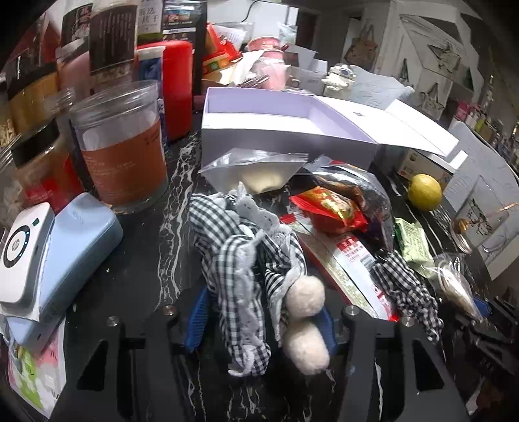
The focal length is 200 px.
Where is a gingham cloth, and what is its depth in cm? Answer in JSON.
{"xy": [220, 236], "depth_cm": 9.5}
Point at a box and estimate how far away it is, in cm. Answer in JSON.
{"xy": [242, 117], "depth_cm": 33.9}
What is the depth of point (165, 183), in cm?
18.8
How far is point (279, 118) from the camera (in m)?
0.363
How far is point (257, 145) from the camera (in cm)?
19.8
